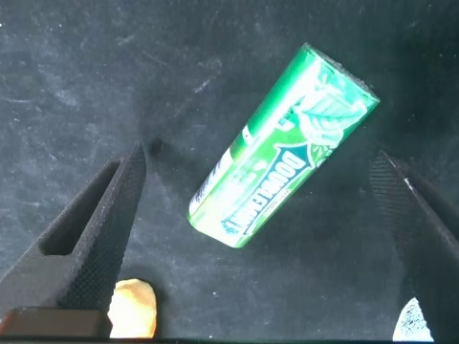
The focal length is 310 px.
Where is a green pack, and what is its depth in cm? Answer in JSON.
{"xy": [318, 101], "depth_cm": 9.5}
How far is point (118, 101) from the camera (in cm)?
11.7
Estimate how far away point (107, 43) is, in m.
0.10
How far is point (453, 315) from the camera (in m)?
0.08
